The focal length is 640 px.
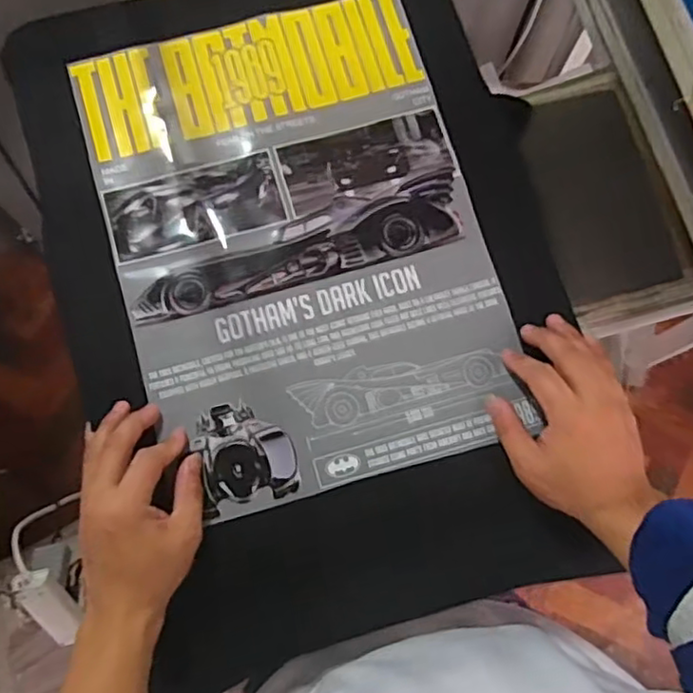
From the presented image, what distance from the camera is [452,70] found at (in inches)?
23.70

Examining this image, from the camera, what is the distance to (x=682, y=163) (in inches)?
23.65

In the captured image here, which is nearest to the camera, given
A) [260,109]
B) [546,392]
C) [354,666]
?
[354,666]

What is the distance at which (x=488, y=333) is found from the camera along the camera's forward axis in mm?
535

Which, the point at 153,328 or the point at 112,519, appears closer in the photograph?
the point at 112,519

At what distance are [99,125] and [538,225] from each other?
0.398 metres

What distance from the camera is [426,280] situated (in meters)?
0.546

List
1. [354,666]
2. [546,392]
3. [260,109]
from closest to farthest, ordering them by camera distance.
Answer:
[354,666], [546,392], [260,109]

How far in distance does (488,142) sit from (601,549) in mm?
358

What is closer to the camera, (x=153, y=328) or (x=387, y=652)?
(x=387, y=652)

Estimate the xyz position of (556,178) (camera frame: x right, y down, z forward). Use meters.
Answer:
(0.221, -0.175, 0.698)

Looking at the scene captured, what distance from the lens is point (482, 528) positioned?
0.496 m

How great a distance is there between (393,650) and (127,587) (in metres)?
0.190

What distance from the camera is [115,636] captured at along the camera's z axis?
1.355 feet

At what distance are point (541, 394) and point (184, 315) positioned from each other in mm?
291

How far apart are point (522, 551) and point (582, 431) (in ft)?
0.333

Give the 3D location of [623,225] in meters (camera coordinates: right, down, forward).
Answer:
(0.286, -0.123, 0.686)

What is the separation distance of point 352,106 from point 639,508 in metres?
0.406

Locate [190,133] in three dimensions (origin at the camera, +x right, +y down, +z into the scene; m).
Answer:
(-0.138, -0.185, 0.573)

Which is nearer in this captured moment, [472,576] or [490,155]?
[472,576]

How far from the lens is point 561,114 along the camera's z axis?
702 mm

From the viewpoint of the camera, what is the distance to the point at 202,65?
1.947 ft

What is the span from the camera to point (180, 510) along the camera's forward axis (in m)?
0.465
